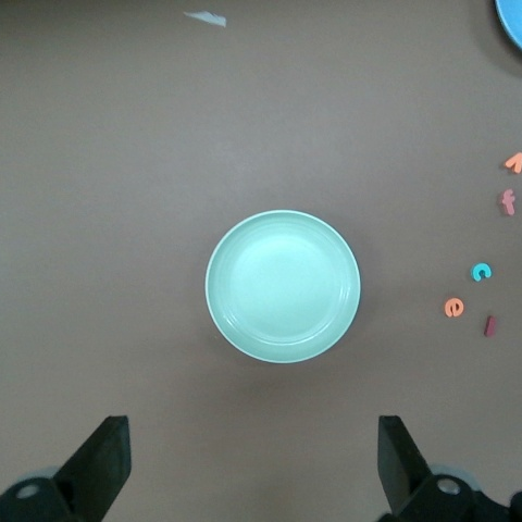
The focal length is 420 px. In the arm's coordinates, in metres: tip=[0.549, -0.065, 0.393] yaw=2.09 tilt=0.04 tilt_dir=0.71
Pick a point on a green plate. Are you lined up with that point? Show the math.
Green plate: pixel (284, 285)
Spot straight below the gripper: (272, 275)
Gap right in the picture ≈ 0.016 m
Gap up in the picture ≈ -0.014 m
Picture right, in the arm's axes = (cos(yaw), sin(yaw)) = (cos(2.09), sin(2.09)) = (-0.496, 0.868)
Picture up, in the arm's axes = (-sin(yaw), cos(yaw)) = (-0.868, -0.496)
Move = gap right × picture right + gap up × picture up = 0.016 × (-0.496, 0.868) + (-0.014) × (-0.868, -0.496) = (0.004, 0.021) m
New position = tip + move = (0.549, -0.065) + (0.004, 0.021) = (0.553, -0.044) m
Length of the move = √(0.004² + 0.021²) = 0.021 m
Lined up (within 0.02 m)? 0.021 ≥ 0.02, so no
